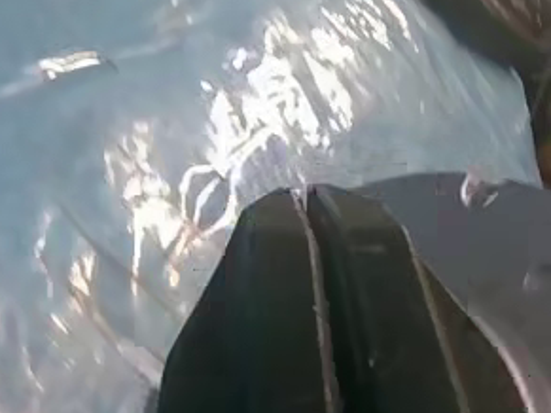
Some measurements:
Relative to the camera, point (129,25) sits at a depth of 298 mm.
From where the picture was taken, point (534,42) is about 758 mm away.
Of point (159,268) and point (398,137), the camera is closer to point (159,268).
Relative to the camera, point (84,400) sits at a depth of 179 mm.
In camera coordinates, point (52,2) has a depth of 268 mm.
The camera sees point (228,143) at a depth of 300 mm.
